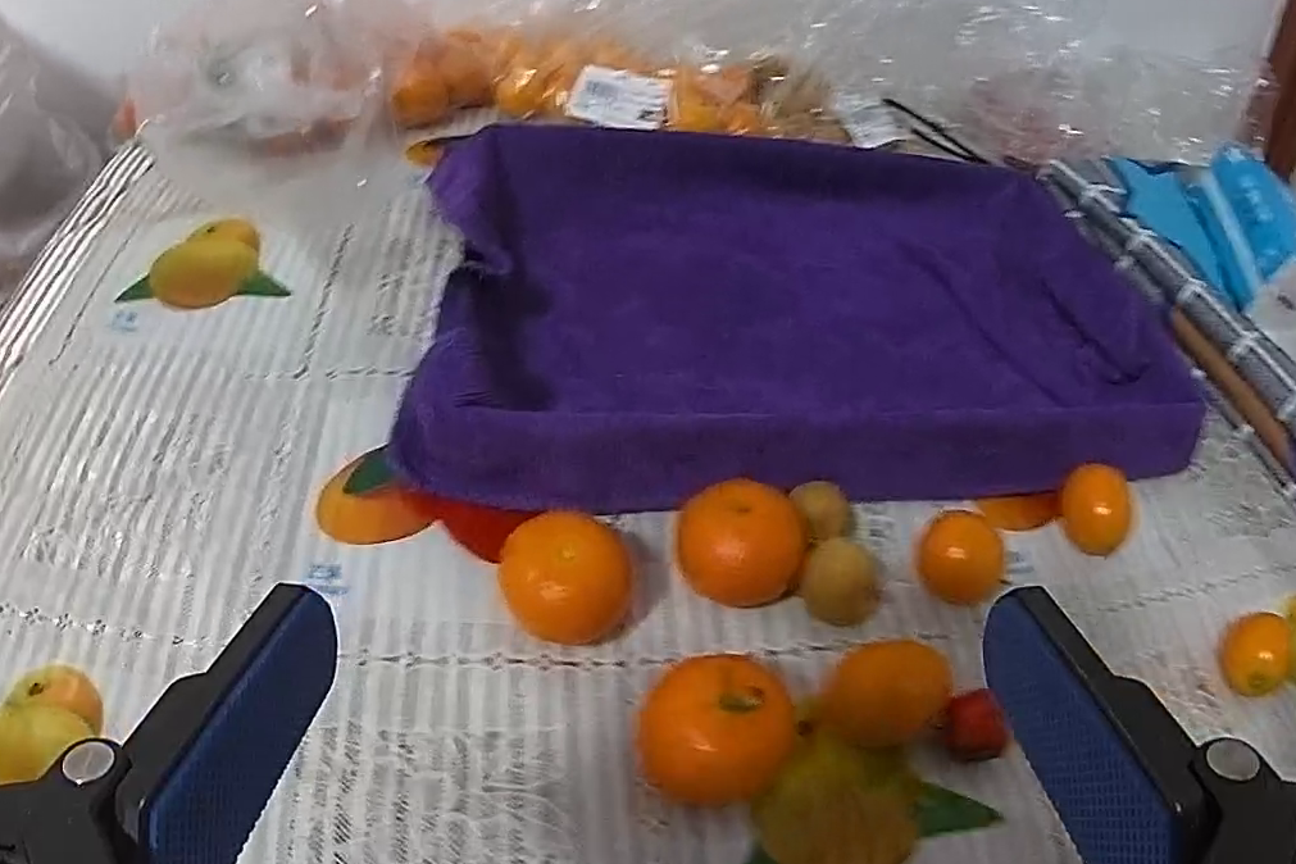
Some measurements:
Depth comparison of the oval orange fruit near 564,568 and the purple towel near 664,314: the farther is the purple towel.
In reality, the oval orange fruit near 564,568 is 38 mm wide.
Taking depth into account, the oval orange fruit near 564,568 and the purple towel near 664,314 are 152 mm apart.
In this image, the depth of the small red fruit near 971,731 is roughly 203 mm.
